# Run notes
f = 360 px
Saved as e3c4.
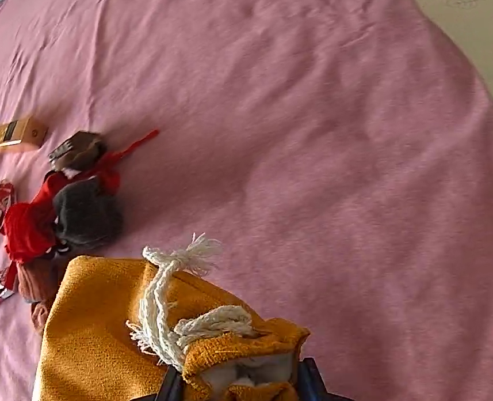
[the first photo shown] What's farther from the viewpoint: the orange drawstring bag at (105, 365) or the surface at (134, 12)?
the surface at (134, 12)
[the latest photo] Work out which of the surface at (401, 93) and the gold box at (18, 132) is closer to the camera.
the surface at (401, 93)
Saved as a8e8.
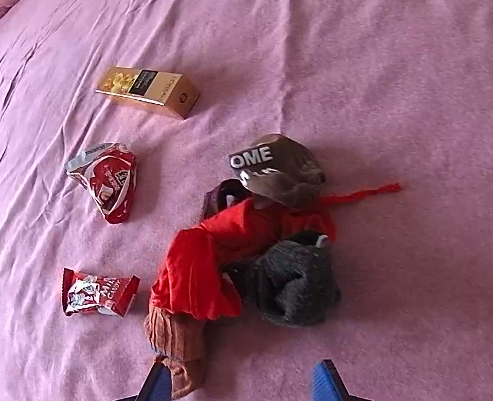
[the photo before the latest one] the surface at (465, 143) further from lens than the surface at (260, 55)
no
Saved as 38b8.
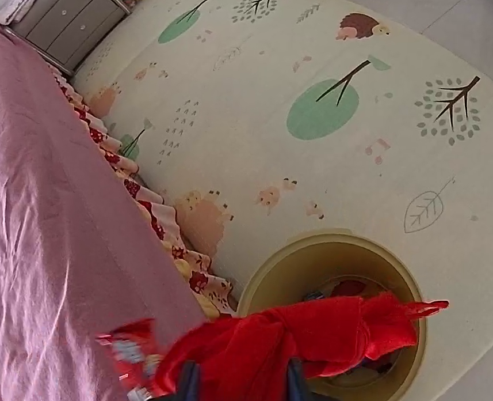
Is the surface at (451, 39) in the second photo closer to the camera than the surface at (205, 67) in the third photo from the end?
yes
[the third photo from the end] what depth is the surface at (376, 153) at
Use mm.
246 mm
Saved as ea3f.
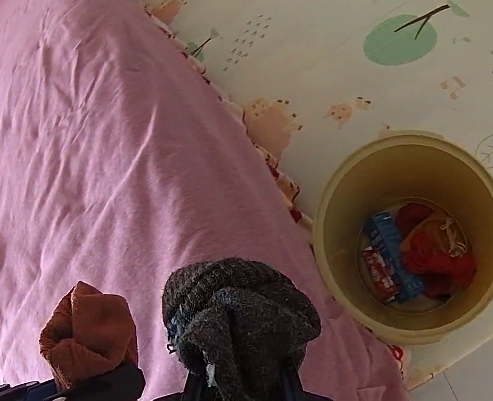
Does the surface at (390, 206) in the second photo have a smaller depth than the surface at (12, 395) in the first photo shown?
yes
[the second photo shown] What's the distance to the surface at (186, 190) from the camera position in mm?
315 mm
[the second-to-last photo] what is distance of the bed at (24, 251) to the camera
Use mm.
403 mm
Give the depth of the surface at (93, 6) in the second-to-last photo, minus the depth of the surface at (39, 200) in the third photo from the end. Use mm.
960 mm
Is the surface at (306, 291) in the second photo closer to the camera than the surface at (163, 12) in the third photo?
yes
